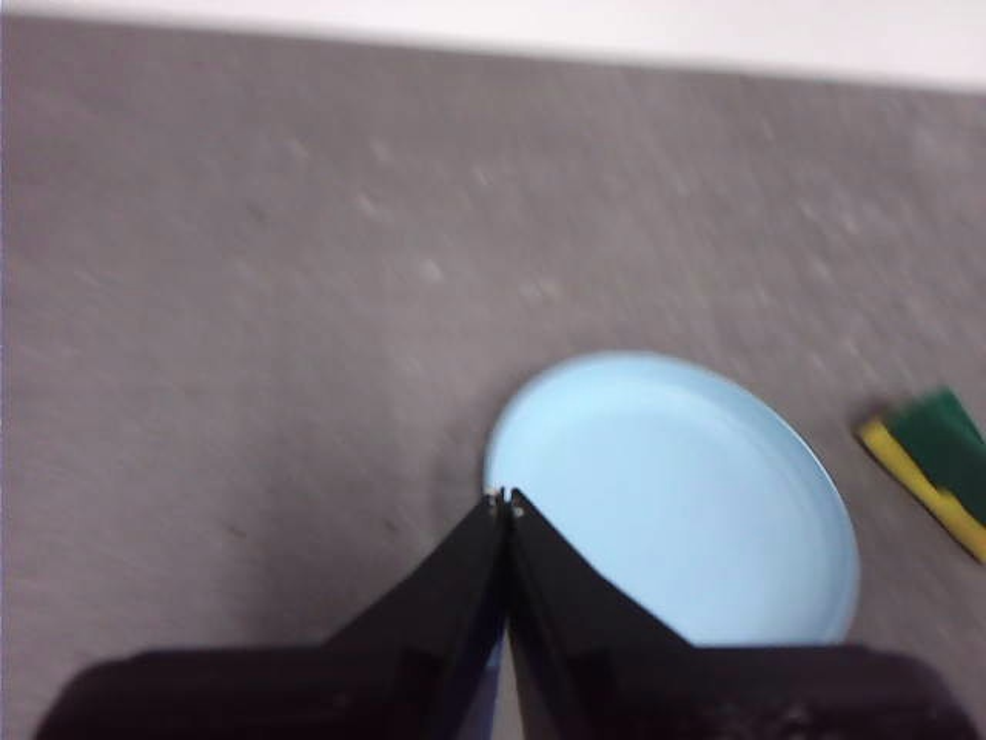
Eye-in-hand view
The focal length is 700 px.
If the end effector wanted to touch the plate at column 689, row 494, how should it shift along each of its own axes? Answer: Right 10.6 centimetres, then down 13.6 centimetres, then forward 23.9 centimetres
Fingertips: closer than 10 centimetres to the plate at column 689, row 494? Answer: No
